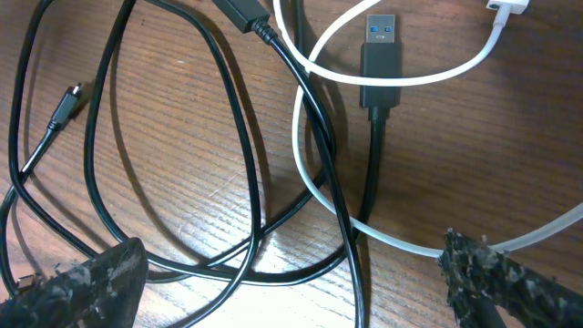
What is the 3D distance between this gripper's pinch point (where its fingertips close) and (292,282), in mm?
47

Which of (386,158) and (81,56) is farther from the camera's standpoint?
(81,56)

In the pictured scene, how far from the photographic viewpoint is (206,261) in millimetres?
152

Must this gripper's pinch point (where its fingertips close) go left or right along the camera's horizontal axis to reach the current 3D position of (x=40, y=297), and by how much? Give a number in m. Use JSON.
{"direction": "left", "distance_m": 0.052}

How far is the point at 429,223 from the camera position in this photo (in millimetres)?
124

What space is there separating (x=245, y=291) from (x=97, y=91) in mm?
143

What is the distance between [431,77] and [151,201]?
15.3cm

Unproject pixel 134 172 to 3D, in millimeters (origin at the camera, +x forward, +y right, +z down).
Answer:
(168, -88, 6)

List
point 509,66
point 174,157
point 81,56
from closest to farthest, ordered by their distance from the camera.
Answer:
1. point 509,66
2. point 174,157
3. point 81,56

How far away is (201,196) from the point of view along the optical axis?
15.5cm

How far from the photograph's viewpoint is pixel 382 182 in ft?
0.429

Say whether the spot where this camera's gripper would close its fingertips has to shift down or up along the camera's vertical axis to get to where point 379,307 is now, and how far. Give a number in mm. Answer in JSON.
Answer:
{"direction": "down", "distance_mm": 28}

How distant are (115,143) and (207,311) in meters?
0.108

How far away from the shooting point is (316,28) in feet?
0.469

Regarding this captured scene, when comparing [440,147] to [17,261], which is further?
[17,261]

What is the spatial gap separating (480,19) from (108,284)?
0.164 m

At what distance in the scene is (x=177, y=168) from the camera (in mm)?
160

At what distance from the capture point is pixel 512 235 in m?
0.116

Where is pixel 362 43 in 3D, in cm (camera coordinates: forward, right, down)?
(13.6, 3.4, -5.5)

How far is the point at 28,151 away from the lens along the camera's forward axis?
19.2 cm

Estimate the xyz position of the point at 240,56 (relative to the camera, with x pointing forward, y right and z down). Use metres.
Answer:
(0.154, -0.025, -0.055)

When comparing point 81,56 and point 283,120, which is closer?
point 283,120

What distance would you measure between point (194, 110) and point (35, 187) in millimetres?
124

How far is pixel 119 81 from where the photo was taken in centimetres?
17.5

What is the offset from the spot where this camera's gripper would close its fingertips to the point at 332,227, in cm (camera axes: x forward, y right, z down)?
(4.1, 2.0, -0.5)

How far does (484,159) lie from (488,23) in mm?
57

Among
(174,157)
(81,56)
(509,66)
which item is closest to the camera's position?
(509,66)
